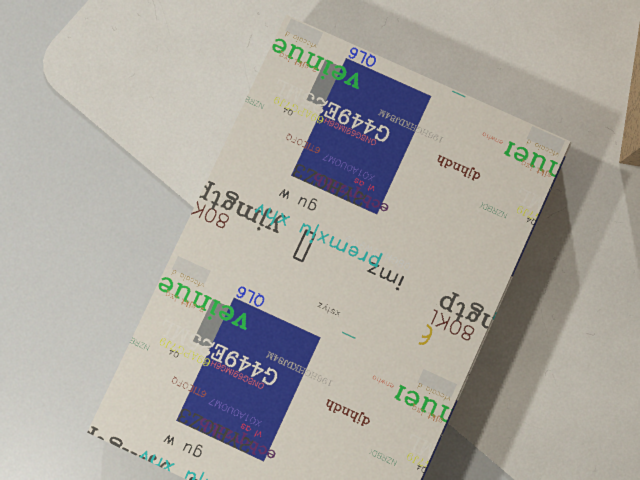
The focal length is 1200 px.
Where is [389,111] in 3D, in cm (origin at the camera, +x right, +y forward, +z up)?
(3.0, 52.1, 5.6)

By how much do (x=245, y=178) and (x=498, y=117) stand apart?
11.3cm

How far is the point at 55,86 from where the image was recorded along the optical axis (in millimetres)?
552

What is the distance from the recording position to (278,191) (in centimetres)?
51.7

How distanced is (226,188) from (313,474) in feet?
0.419

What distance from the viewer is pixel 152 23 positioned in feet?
1.822

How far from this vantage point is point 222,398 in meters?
0.507

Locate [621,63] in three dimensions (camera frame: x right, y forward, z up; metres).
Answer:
(0.139, 0.552, 0.082)

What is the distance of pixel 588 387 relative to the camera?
0.535m

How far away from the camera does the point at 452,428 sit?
534mm

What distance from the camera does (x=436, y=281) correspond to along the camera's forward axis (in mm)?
513

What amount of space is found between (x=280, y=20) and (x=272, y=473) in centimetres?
20.7

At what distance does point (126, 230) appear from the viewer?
545mm

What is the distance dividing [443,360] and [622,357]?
0.088 metres

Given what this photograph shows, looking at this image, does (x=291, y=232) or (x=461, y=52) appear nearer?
(x=291, y=232)

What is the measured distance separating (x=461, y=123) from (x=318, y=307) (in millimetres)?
101

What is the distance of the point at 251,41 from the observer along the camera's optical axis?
1.818 ft

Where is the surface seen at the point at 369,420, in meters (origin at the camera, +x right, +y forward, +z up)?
(0.021, 0.506, -0.076)

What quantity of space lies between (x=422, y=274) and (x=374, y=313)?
27mm

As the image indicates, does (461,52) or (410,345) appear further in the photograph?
(461,52)

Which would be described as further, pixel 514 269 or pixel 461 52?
pixel 461 52
